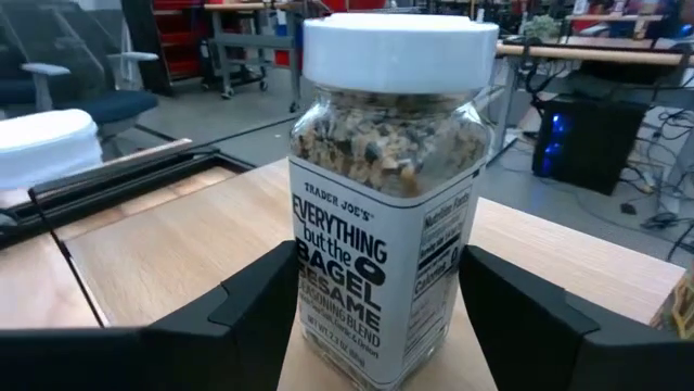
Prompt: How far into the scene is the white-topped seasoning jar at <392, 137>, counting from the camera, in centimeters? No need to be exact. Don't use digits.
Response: Eight centimetres

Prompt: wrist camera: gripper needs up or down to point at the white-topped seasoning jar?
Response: Up

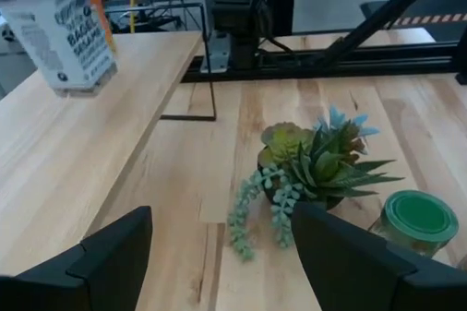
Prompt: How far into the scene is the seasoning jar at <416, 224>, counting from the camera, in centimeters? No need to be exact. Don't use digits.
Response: Twenty-one centimetres

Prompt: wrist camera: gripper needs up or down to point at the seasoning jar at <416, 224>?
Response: Down

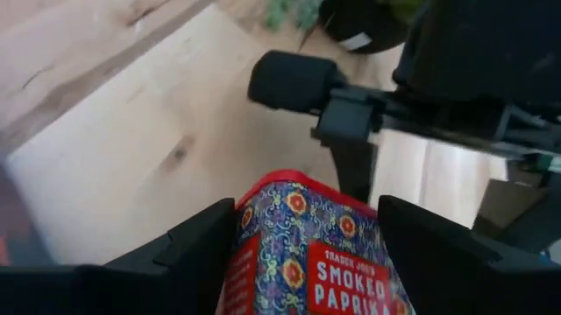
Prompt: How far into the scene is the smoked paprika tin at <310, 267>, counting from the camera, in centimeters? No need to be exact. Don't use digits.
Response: Nine centimetres

